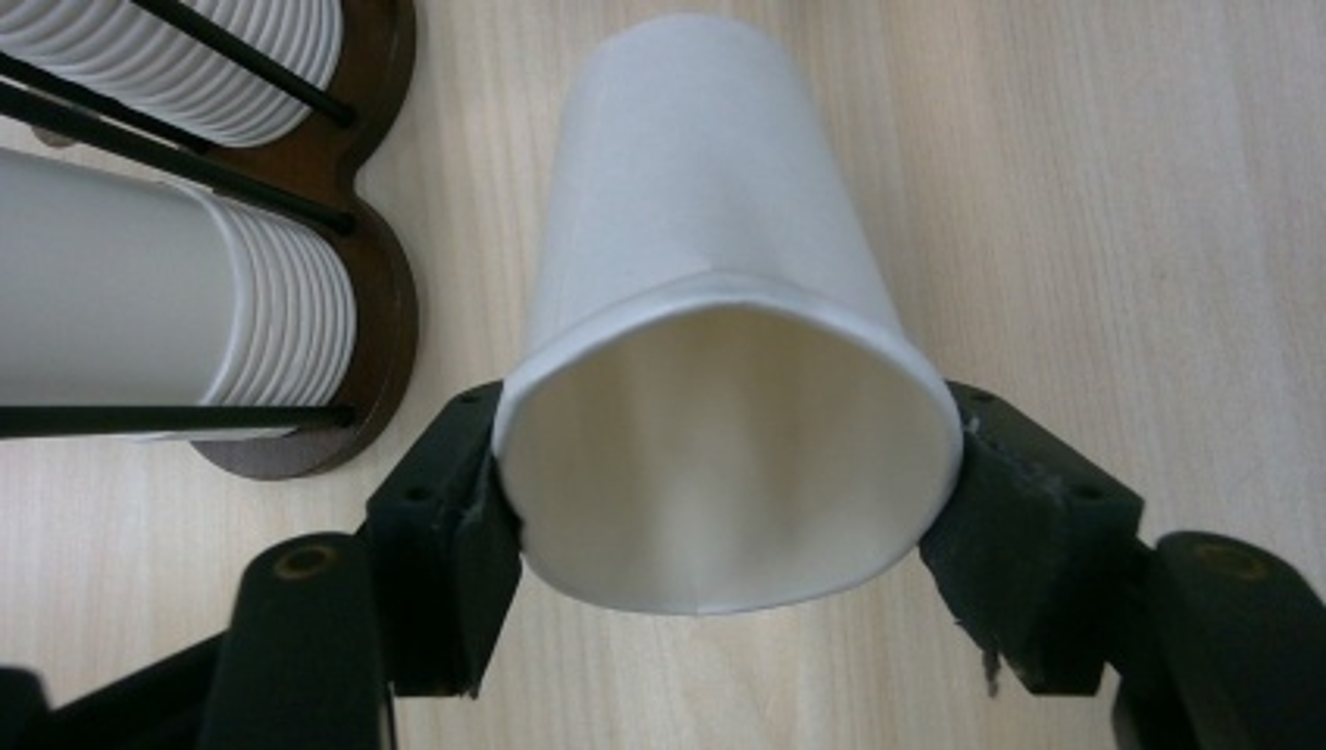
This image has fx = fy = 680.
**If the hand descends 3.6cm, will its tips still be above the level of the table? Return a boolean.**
true

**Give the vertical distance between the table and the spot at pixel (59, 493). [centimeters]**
0.0cm

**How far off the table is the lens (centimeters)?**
19.9cm

